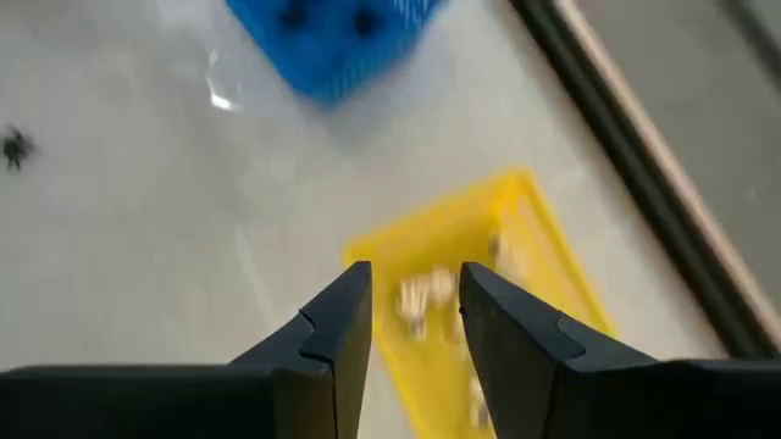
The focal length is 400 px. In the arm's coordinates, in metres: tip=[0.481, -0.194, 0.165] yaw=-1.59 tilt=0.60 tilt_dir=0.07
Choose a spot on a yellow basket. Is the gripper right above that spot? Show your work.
Yellow basket: pixel (443, 237)
Where the gripper would land: (420, 302)
Gap right in the picture: about 0.015 m
Gap up in the picture: about 0.042 m
Picture right, in the arm's axes = (cos(yaw), sin(yaw)) = (cos(-1.59), sin(-1.59)) = (-0.019, -1.000)
Picture up, in the arm's axes = (-sin(yaw), cos(yaw)) = (1.000, -0.019)
Move = gap right * picture right + gap up * picture up = 0.015 * (-0.019, -1.000) + 0.042 * (1.000, -0.019) = (0.042, -0.016) m
Goal = tip + move = (0.481, -0.194) + (0.042, -0.016) = (0.523, -0.210) m
Length of the move = sqrt(0.042^2 + (-0.016)^2) = 0.045 m
Lined up (within 0.02 m)? 0.045 >= 0.02, so no
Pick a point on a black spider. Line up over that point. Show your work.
Black spider: pixel (22, 148)
Where the gripper would land: (420, 302)
Gap right in the picture: about -0.290 m
Gap up in the picture: about 0.109 m
Picture right, in the arm's axes = (cos(yaw), sin(yaw)) = (cos(-1.59), sin(-1.59)) = (-0.019, -1.000)
Picture up, in the arm's axes = (-sin(yaw), cos(yaw)) = (1.000, -0.019)
Move = gap right * picture right + gap up * picture up = -0.290 * (-0.019, -1.000) + 0.109 * (1.000, -0.019) = (0.115, 0.288) m
Goal = tip + move = (0.481, -0.194) + (0.115, 0.288) = (0.596, 0.094) m
Length of the move = sqrt(0.115^2 + 0.288^2) = 0.310 m
Already lined up (within 0.02 m)? 0.310 >= 0.02, so no
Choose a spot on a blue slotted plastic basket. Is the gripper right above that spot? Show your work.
Blue slotted plastic basket: pixel (330, 42)
Where the gripper would land: (420, 302)
Gap right in the picture: about -0.065 m
Gap up in the picture: about 0.189 m
Picture right, in the arm's axes = (cos(yaw), sin(yaw)) = (cos(-1.59), sin(-1.59)) = (-0.019, -1.000)
Picture up, in the arm's axes = (-sin(yaw), cos(yaw)) = (1.000, -0.019)
Move = gap right * picture right + gap up * picture up = -0.065 * (-0.019, -1.000) + 0.189 * (1.000, -0.019) = (0.190, 0.061) m
Goal = tip + move = (0.481, -0.194) + (0.190, 0.061) = (0.671, -0.133) m
Length of the move = sqrt(0.190^2 + 0.061^2) = 0.200 m
Lined up (within 0.02 m)? 0.200 >= 0.02, so no
